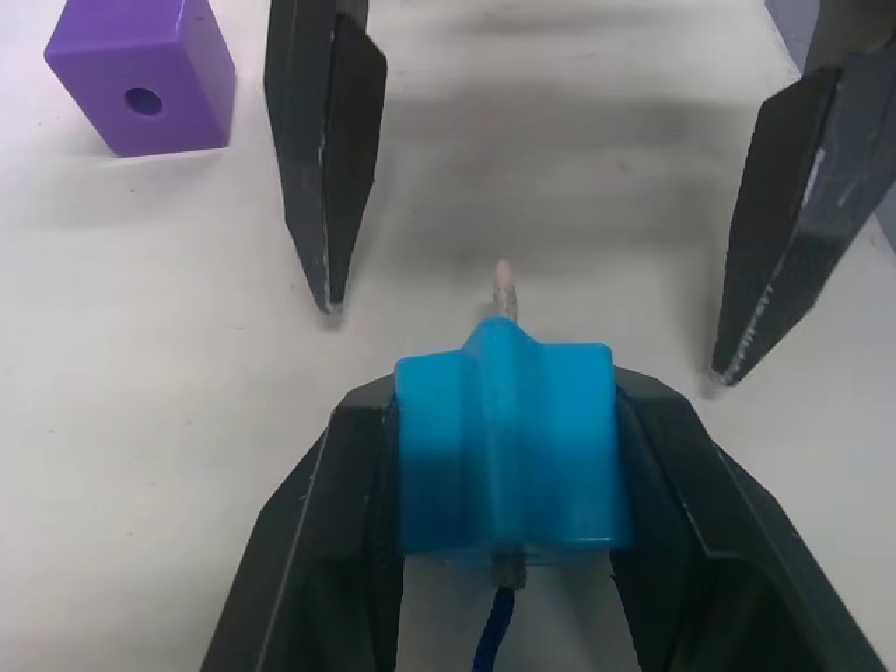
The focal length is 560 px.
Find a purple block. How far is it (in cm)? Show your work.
Position in the image: (147, 69)
Edge pixels: (59, 78), (234, 78)
Size in the image = 234 - 59 = 175 px
Real size ≈ 4.1 cm
Depth = focal length × real size / size in the image = 560 × 4.1 / 175 = 13.1 cm
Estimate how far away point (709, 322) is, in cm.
10.8
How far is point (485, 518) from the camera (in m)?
0.070
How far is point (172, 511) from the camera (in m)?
0.098
